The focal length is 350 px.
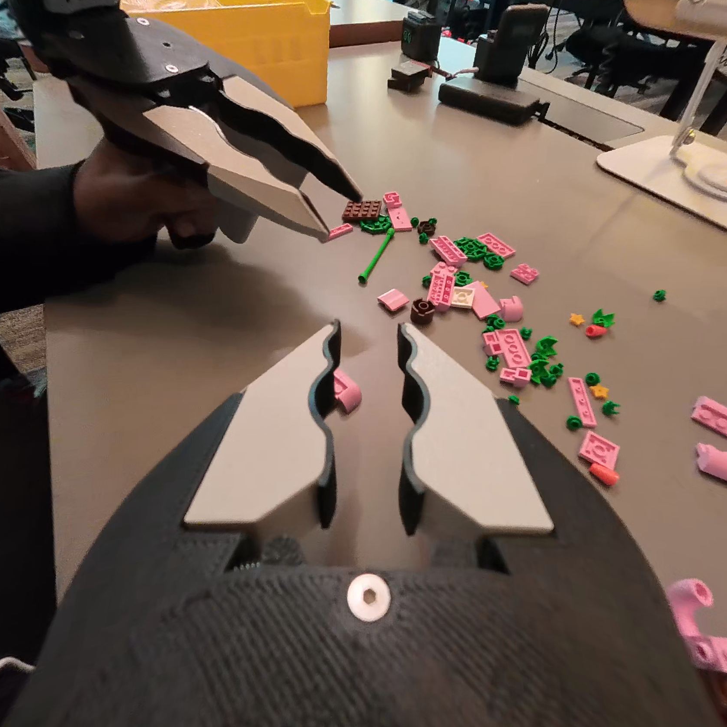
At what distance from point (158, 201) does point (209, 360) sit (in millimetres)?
104

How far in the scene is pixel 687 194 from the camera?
0.34 metres

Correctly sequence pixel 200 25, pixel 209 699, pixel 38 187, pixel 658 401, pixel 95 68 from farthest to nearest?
pixel 200 25, pixel 38 187, pixel 658 401, pixel 95 68, pixel 209 699

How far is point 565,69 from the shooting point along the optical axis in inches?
114.95

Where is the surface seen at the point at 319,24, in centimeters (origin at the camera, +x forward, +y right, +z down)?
(40.9, -5.2, -40.5)

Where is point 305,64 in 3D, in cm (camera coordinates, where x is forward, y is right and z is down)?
(43.3, -7.3, -37.8)

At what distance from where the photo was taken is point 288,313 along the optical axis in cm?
24.4

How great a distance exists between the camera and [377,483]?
0.575ft

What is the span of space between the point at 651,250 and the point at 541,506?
0.34 meters

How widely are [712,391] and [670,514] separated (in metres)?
0.10

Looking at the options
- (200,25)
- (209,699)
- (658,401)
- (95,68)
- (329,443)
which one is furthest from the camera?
(200,25)

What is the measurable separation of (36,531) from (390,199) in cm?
32.8

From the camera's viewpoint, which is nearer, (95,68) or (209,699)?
(209,699)

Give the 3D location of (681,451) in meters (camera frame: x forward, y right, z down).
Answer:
(0.187, 0.173, 0.047)

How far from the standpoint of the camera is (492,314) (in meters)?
0.24

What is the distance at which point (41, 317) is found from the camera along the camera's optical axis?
47.39 inches

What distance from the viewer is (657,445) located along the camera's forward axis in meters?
0.19

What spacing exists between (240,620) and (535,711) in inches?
1.49

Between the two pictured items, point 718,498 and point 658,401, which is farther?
point 658,401

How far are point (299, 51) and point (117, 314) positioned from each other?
40.2 cm

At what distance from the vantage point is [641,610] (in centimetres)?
5.2

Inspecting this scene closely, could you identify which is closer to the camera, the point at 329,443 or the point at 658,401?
the point at 329,443

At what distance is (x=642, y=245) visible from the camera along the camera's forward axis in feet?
0.98
